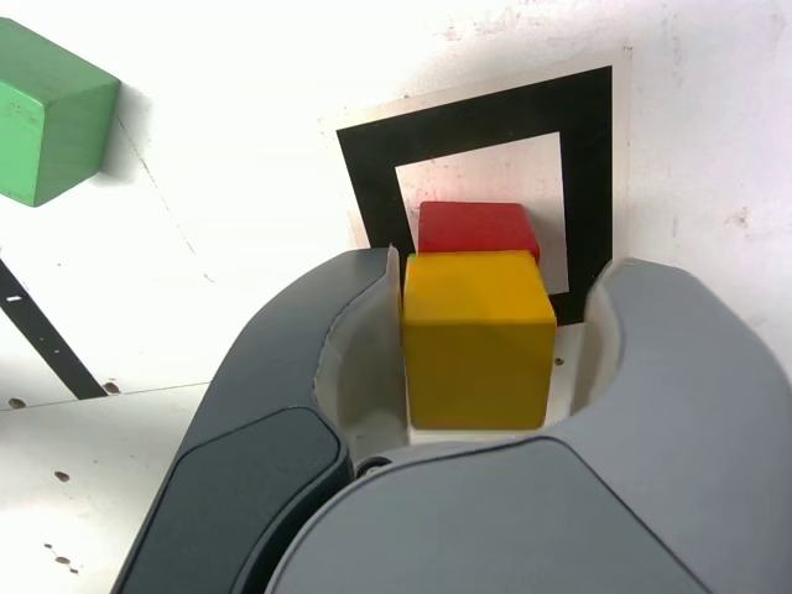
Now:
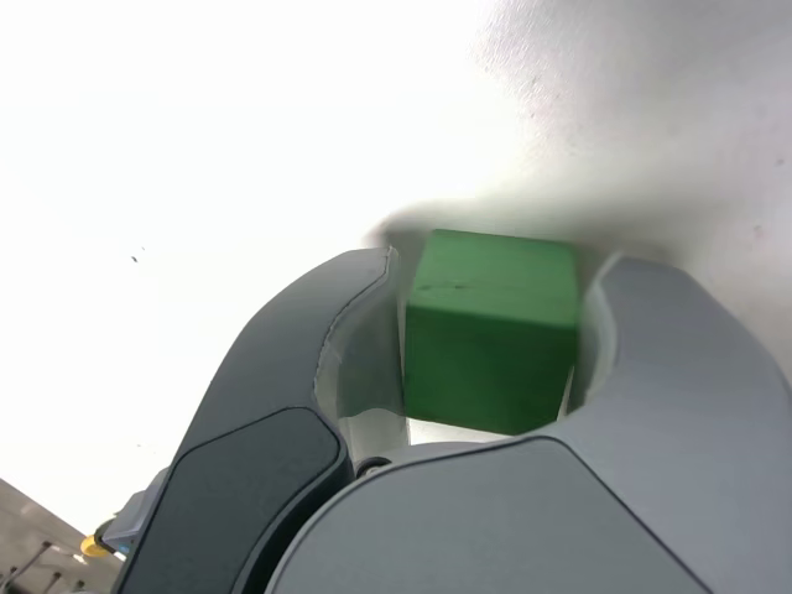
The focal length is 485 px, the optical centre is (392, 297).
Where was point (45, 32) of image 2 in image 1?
out of view
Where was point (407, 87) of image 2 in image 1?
out of view
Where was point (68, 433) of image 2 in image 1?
out of view
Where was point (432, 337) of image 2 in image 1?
moved
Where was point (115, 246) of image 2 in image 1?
out of view
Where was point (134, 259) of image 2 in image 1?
out of view
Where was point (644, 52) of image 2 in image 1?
out of view
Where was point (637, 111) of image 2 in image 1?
out of view
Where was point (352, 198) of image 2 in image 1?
out of view
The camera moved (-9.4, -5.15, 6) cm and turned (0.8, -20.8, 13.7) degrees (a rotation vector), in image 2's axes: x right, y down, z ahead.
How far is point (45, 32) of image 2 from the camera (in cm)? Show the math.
In image 1: out of view, so can't triangulate
Depth ≈ 13.5 cm
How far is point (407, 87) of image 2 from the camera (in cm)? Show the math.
In image 1: out of view, so can't triangulate
Depth ≈ 12.2 cm
